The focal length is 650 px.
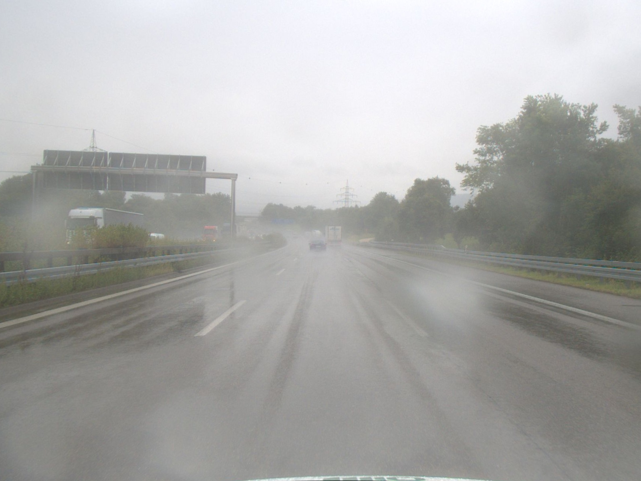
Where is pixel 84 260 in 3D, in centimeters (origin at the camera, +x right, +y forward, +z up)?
(-729, 2021, -58)

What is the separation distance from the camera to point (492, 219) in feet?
248

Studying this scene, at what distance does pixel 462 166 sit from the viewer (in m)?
71.8

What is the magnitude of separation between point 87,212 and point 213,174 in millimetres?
13425

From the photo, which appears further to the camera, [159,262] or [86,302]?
[159,262]

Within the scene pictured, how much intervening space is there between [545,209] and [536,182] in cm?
257

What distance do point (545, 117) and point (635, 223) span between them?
1918 cm

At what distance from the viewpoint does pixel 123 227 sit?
77.7 feet

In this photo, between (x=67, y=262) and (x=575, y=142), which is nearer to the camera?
(x=67, y=262)

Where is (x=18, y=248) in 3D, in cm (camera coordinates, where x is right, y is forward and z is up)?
(-754, 1640, -19)

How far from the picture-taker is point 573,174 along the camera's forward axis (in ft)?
182

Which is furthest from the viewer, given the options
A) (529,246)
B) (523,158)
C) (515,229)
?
(515,229)

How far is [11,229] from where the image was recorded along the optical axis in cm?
2017

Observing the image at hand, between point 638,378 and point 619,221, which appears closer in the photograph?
point 638,378

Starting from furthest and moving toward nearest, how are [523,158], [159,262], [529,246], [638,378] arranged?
1. [523,158]
2. [529,246]
3. [159,262]
4. [638,378]

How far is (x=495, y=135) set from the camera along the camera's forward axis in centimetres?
6581

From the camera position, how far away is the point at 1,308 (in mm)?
13678

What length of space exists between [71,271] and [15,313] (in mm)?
2961

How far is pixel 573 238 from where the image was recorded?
53.2 m

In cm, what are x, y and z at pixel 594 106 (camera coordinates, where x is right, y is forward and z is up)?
(2717, 6322, 1267)

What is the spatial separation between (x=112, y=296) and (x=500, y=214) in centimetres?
6304

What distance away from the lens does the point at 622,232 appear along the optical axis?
3905 centimetres

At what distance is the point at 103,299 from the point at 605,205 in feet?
123
